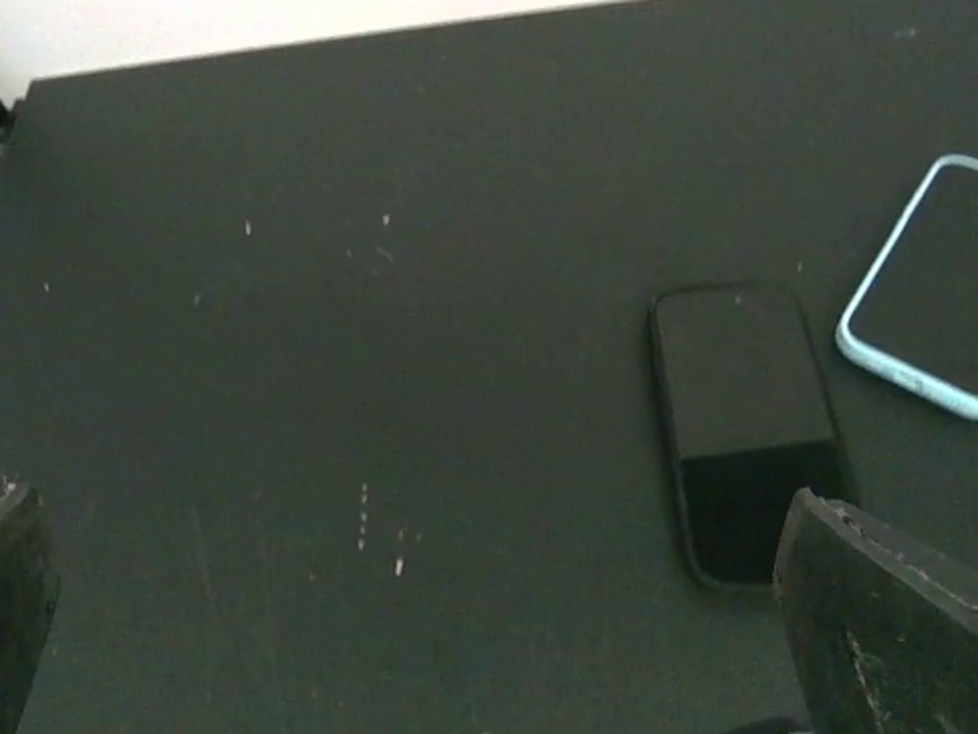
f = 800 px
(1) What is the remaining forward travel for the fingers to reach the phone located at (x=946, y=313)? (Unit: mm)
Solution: 267 millimetres
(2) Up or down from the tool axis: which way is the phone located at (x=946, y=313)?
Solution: Down
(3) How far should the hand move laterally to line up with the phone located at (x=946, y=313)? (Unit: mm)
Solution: Right 257 millimetres
